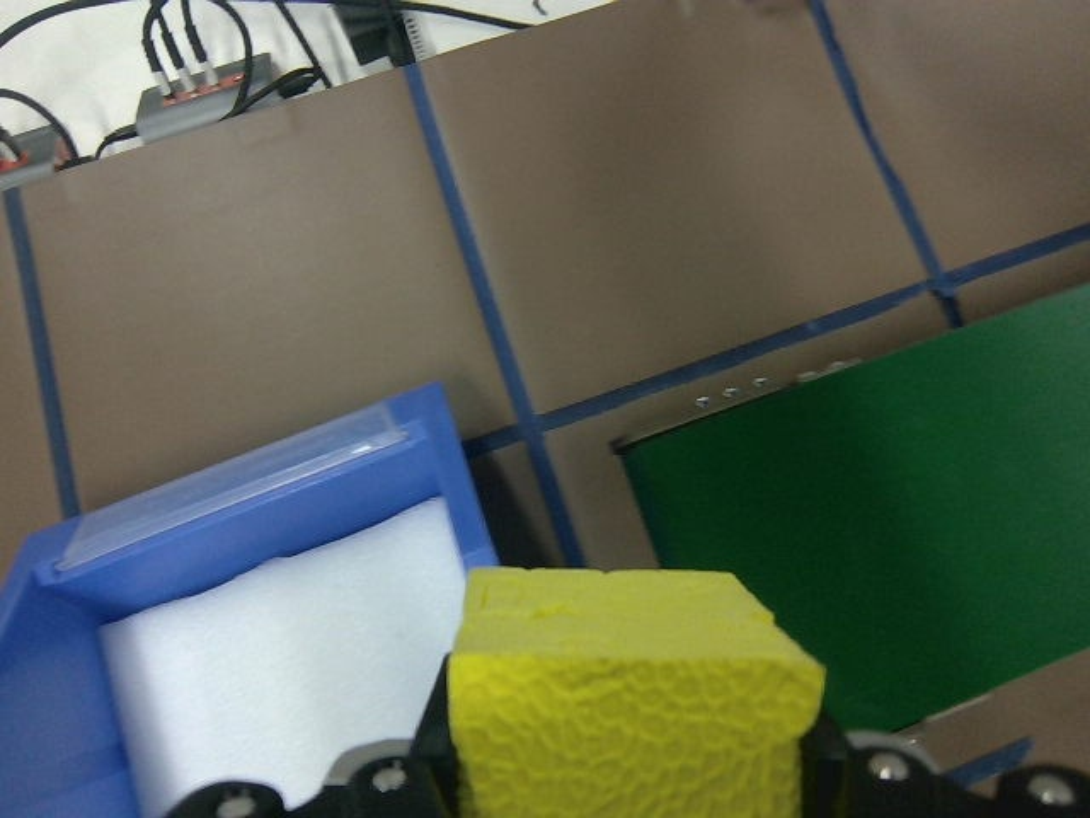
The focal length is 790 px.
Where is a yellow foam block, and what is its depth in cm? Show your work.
Pixel: (625, 694)
Edge pixels: (450, 693), (820, 693)
Size in the image = 820 - 450 = 370 px
Physical size ≈ 5.3 cm
Depth = focal length × physical size / size in the image = 790 × 5.3 / 370 = 11.3 cm
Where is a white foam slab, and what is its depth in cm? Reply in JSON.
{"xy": [304, 660], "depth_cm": 36.5}
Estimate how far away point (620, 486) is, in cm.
40.3
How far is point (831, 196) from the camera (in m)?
0.436
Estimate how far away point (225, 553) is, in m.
0.371
